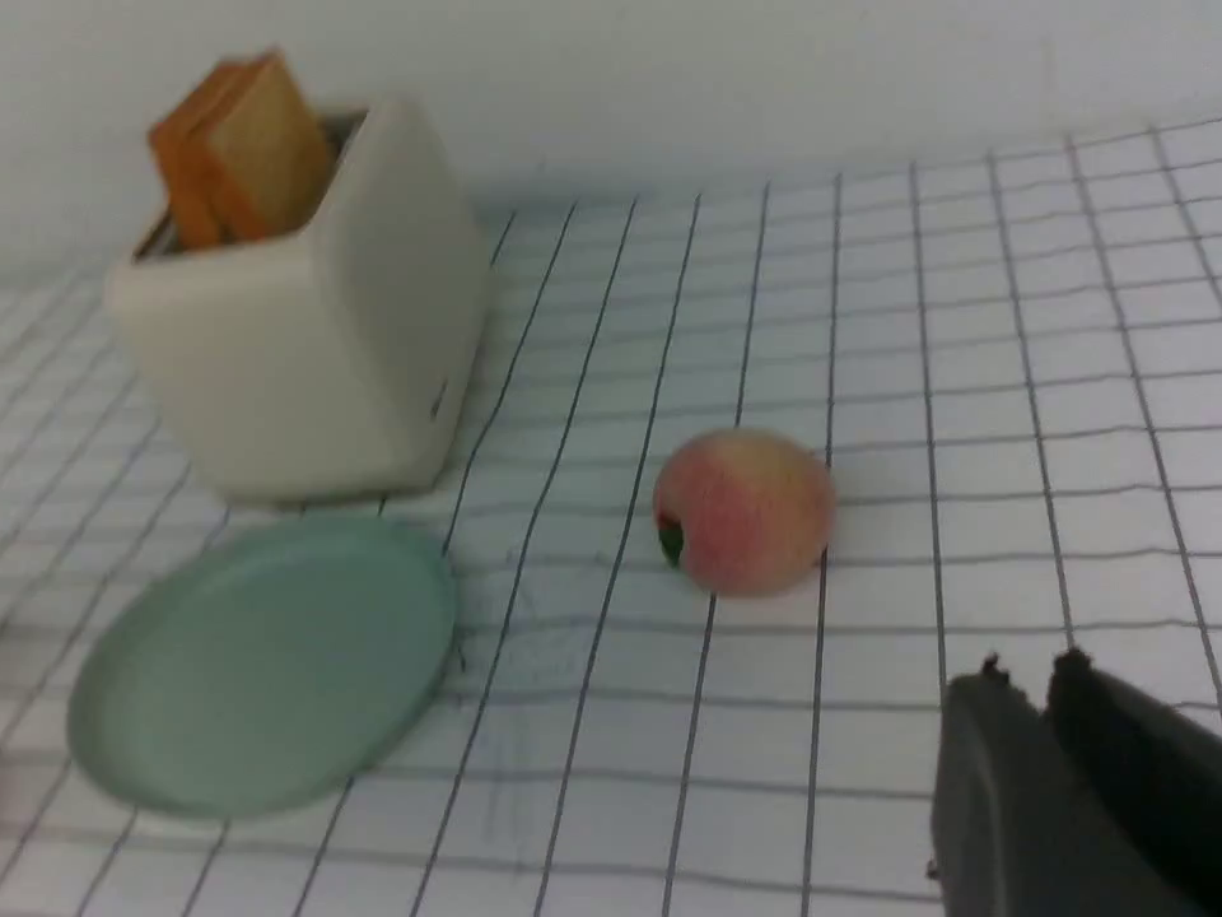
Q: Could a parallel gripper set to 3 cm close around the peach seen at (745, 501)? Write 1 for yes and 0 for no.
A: 0
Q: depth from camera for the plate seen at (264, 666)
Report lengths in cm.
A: approx. 54.8 cm
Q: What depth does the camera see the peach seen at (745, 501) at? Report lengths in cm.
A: approx. 46.9 cm
